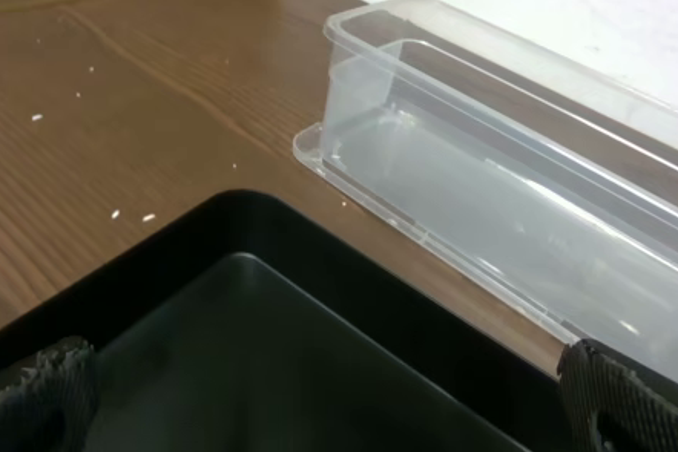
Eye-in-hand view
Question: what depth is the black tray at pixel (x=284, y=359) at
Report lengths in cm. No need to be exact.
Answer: 24 centimeters

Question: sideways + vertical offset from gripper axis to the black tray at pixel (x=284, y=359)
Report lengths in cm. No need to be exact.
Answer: 2 centimeters to the left, then 11 centimeters down

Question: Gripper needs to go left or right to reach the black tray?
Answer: left

